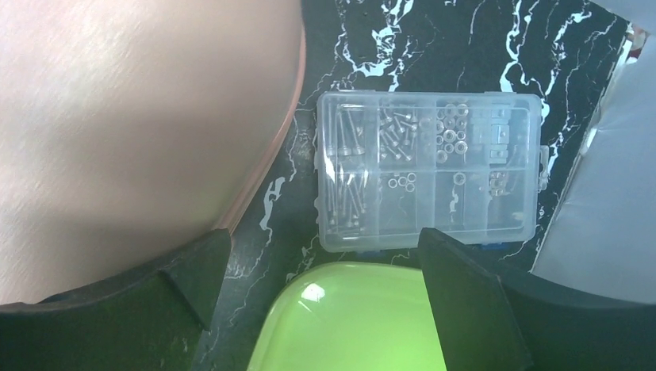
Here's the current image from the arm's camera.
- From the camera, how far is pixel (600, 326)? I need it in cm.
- ~5.0 cm.
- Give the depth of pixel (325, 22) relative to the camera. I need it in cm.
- ~31.5 cm.
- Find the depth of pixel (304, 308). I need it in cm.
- ~33.1 cm.
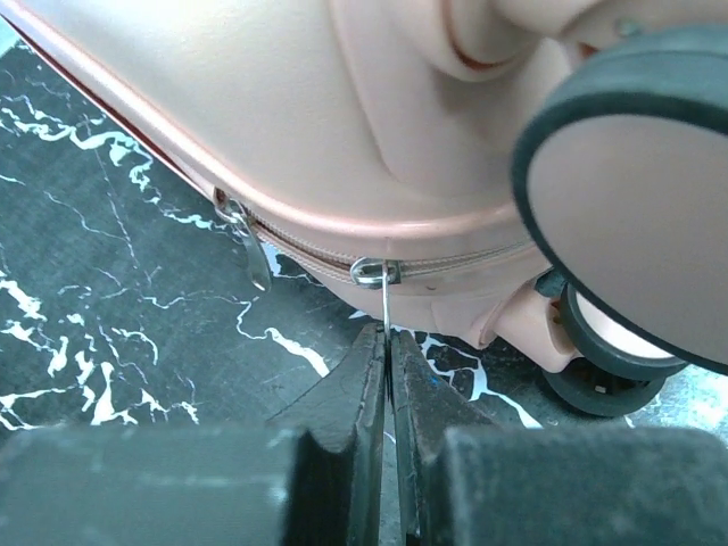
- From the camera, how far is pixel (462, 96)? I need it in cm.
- ~8.3 cm.
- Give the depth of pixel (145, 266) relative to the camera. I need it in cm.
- ~31.3 cm.
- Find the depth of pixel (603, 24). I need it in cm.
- ~6.2 cm.
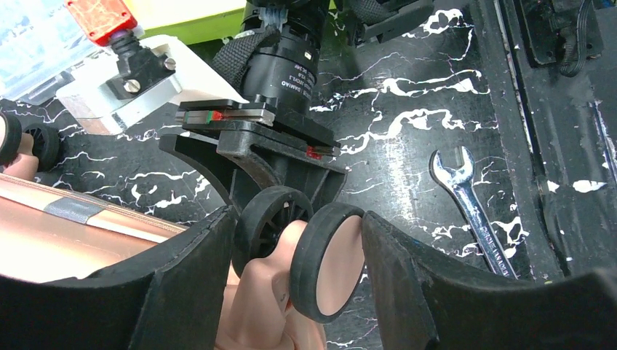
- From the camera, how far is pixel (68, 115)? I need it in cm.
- ~36.0 cm.
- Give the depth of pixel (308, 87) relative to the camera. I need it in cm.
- ~20.5 cm.
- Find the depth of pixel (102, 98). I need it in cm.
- ~12.5 cm.
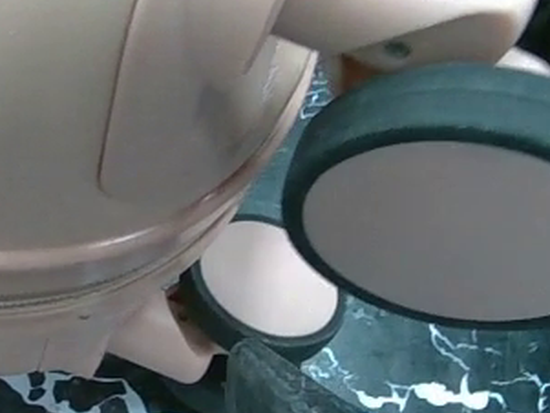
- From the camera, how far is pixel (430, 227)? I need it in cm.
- ~13.1 cm.
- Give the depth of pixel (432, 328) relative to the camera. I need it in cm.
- ~33.2 cm.
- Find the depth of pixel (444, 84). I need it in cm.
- ~11.7 cm.
